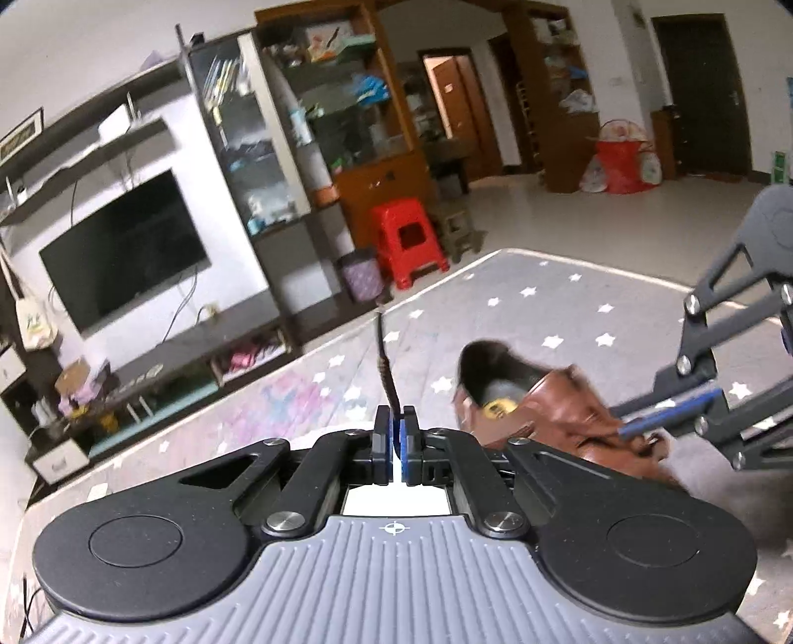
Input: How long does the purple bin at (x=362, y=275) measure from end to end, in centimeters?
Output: 33.6 centimeters
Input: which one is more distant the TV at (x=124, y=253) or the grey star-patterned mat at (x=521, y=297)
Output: The TV
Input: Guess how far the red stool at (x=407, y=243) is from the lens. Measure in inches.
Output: 89.4 inches
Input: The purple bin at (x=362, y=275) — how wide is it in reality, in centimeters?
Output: 22.2 centimeters
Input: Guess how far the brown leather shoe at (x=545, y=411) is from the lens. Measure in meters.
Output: 0.233 meters
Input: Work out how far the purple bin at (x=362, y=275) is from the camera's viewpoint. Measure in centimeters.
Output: 210.4 centimeters
